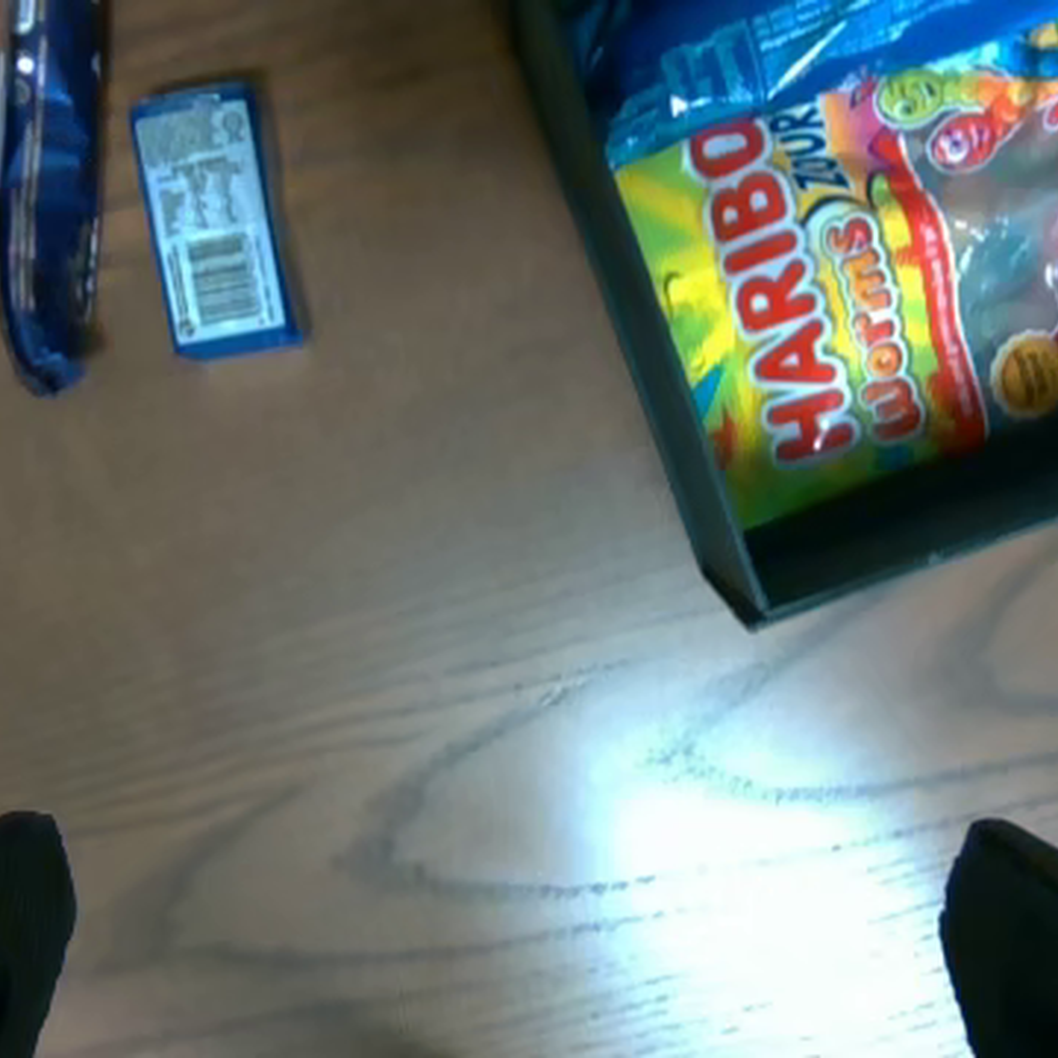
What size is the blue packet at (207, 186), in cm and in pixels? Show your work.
True size ≈ 7.8 cm
Opposite edges: (189, 90), (239, 353)
Size in the image = √((239 - 189)² + (353 - 90)²) = 268 px
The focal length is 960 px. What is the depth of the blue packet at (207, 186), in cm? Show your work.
Distance = focal length × true size / size in the image = 960 × 7.8 / 268 = 27.9 cm
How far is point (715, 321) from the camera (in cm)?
29.3
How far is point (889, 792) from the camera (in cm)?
31.8
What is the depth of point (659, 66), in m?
0.260
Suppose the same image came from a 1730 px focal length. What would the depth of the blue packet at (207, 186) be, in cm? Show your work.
Distance = focal length × true size / size in the image = 1730 × 7.8 / 268 = 50.4 cm
